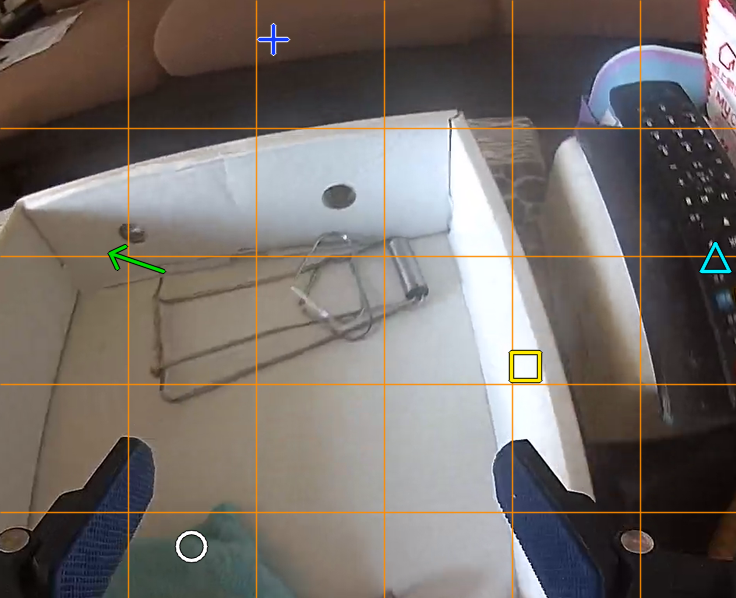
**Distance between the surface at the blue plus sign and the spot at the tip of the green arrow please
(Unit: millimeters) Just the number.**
598

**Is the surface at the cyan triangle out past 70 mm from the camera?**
yes

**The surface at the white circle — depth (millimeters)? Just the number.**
205

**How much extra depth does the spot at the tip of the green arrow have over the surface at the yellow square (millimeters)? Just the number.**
133

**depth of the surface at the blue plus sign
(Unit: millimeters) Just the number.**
741

